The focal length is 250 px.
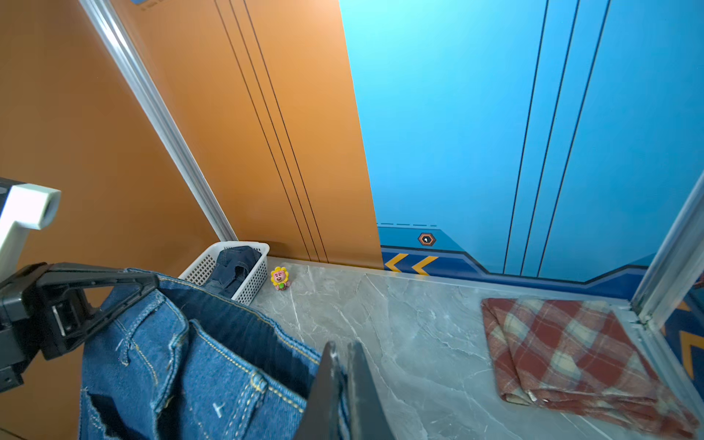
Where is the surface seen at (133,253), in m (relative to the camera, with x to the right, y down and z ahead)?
(-0.611, 0.111, 0.718)

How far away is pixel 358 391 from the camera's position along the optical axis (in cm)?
6.8

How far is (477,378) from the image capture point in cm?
48.4

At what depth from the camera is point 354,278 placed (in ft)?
2.480

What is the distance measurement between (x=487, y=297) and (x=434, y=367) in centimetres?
22.0

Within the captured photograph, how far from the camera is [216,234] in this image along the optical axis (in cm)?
95.6

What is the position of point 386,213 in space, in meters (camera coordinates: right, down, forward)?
(0.116, 0.002, 0.672)

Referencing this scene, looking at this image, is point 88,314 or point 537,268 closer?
point 88,314

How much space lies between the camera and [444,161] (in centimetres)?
54.0

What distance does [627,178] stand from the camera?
1.448 feet

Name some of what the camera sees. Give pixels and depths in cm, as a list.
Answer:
- white perforated basket (251, 285): 73.9 cm
- small sunflower toy (280, 278): 77.2 cm

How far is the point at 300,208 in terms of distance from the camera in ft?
2.555

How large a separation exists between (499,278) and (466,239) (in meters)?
0.143

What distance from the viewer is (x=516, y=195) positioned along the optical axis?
0.526 metres

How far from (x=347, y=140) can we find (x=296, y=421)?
54.2 cm

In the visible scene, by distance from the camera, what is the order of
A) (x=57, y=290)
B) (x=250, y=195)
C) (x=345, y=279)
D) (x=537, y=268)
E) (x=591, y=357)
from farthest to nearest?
1. (x=250, y=195)
2. (x=345, y=279)
3. (x=537, y=268)
4. (x=591, y=357)
5. (x=57, y=290)

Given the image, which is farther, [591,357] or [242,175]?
[242,175]

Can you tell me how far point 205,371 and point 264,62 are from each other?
58.0cm
